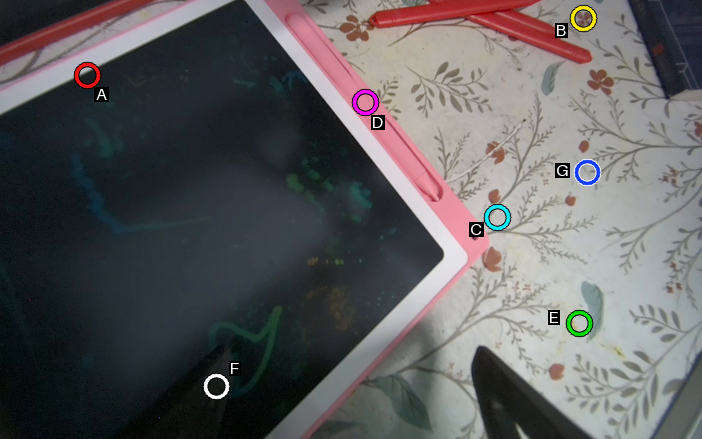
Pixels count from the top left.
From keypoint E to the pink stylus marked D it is 15.3 cm.
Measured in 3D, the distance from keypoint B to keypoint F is 29.1 cm.
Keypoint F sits 8.4 cm from the camera.
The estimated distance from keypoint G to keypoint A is 26.3 cm.
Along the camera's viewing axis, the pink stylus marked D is 13.1 cm out.
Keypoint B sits 17.1 cm from the camera.
